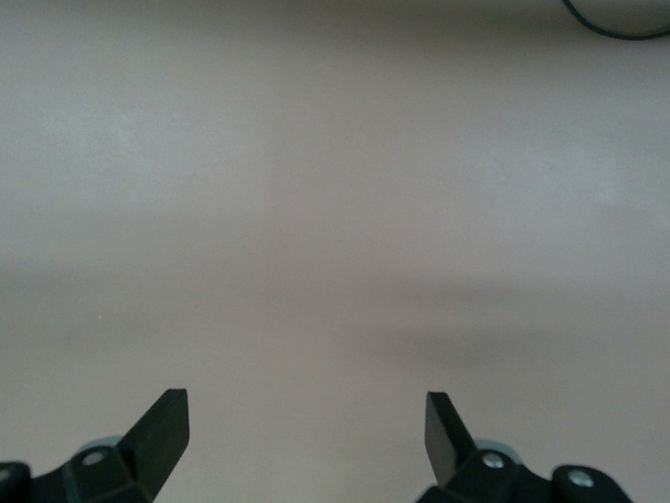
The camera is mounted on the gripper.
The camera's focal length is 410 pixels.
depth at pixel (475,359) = 59.2 cm.
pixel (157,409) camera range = 13.1 cm.
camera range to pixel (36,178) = 52.2 cm.
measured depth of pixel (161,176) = 53.1 cm.
